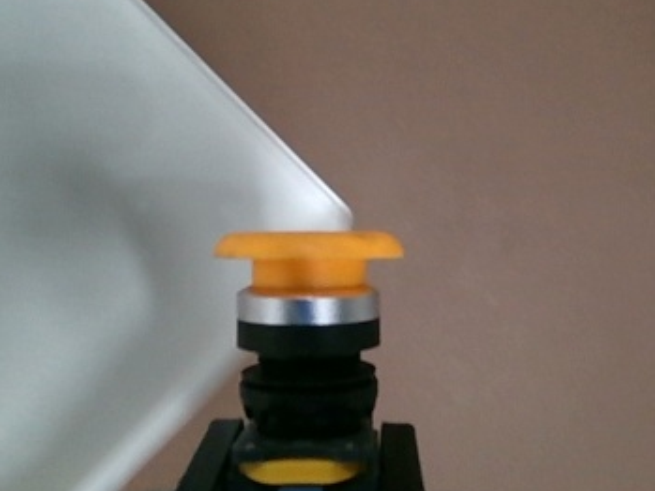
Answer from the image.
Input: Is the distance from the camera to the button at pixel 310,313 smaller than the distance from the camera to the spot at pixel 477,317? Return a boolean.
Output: True
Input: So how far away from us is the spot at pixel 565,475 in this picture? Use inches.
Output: 19.8 in
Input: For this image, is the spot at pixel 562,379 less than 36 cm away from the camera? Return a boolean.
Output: False
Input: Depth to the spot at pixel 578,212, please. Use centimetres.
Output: 48.5 cm
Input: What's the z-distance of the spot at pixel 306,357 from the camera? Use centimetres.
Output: 13.7 cm
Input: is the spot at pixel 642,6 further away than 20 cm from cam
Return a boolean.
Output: True
